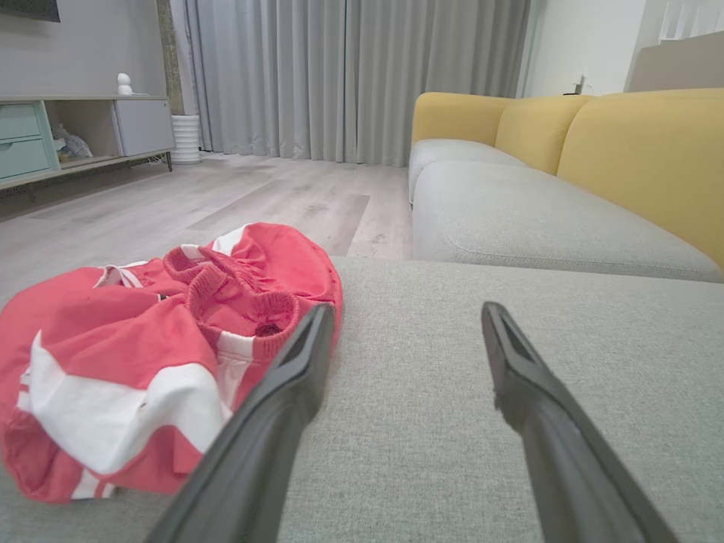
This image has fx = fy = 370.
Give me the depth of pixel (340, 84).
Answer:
351 cm, roughly.
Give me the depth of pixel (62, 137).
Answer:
217 cm, roughly.
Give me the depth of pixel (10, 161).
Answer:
170 cm, roughly.
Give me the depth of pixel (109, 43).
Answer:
261 cm, roughly.
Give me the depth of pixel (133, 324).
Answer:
20 cm, roughly.
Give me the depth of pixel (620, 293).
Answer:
37 cm, roughly.
